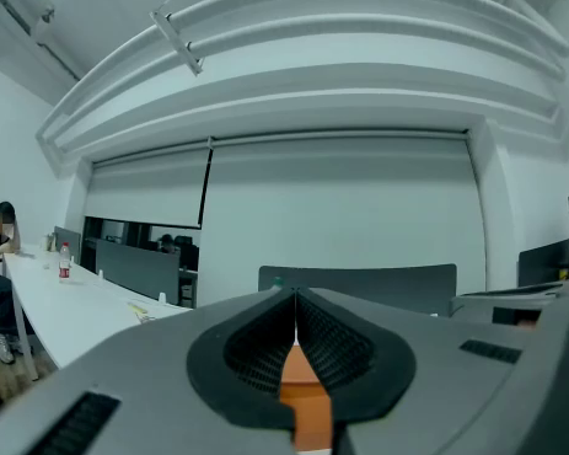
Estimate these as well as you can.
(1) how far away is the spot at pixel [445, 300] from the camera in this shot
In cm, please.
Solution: 59.3cm
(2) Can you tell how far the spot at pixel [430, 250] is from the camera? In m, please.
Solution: 0.847m
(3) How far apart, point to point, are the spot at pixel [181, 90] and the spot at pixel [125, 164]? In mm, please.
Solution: 1040mm
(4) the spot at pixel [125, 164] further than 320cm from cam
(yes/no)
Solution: No
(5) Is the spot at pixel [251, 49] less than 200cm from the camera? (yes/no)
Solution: Yes
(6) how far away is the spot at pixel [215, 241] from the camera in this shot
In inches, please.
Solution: 44.5in
